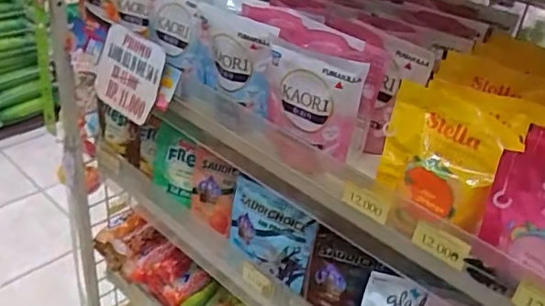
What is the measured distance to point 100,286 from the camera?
1.14m

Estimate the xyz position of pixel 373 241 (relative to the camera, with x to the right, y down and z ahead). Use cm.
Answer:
(10.2, 8.9, 54.0)

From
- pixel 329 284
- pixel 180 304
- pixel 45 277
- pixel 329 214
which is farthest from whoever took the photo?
pixel 45 277

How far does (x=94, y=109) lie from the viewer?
0.98m

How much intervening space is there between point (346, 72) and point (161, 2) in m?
0.32

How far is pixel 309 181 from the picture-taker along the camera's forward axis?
587mm

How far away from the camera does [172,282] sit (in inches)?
35.94

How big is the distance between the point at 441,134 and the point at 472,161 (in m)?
0.04

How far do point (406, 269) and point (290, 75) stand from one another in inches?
8.95

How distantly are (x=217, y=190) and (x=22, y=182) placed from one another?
2129 millimetres

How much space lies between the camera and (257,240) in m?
0.70

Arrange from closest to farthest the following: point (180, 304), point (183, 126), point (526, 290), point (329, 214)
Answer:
1. point (526, 290)
2. point (329, 214)
3. point (183, 126)
4. point (180, 304)

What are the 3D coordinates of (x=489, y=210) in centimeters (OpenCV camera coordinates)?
(18.7, 4.9, 46.1)

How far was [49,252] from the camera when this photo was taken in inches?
84.98

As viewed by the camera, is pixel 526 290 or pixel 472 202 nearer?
pixel 526 290

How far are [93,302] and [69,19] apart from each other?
66.7cm

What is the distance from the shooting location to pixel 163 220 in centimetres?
85.4

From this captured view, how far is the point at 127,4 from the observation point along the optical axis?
2.464 feet

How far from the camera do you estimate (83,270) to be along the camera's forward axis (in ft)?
3.78

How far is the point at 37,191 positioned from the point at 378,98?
7.481 ft

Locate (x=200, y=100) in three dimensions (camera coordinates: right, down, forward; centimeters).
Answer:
(-9.3, -6.8, 68.9)

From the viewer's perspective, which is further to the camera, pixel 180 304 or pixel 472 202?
pixel 180 304

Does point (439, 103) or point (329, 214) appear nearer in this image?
point (439, 103)
